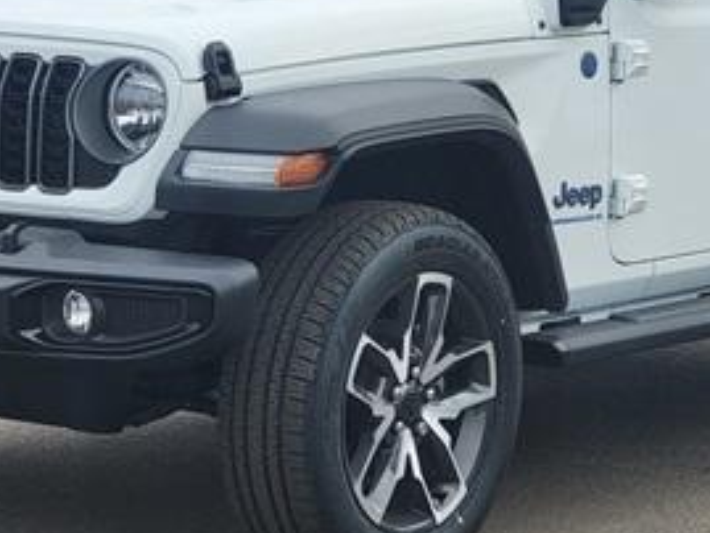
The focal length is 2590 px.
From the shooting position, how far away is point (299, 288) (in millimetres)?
5461

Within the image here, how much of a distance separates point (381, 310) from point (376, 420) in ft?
0.81

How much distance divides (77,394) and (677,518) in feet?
5.66

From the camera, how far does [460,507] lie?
5860 mm

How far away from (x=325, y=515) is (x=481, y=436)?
0.60 m

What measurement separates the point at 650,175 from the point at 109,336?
1744 mm

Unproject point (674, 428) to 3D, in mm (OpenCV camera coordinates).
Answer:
(930, 473, 7542)

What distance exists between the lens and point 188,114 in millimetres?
5429

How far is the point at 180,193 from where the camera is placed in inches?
211

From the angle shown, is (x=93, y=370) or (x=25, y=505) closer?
(x=93, y=370)

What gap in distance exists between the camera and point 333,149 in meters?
5.40

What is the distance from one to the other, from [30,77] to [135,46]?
0.28 m

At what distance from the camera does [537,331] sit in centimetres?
626

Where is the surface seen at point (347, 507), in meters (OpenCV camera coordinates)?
(-0.02, 0.51, 5.50)

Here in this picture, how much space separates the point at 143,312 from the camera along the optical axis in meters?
5.30

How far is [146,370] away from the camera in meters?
5.38

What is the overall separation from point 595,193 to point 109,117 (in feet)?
4.56

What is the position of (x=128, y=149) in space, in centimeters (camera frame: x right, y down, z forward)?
(-48, -25, 550)

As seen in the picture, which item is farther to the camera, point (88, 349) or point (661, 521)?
point (661, 521)

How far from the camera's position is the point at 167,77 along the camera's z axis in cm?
543
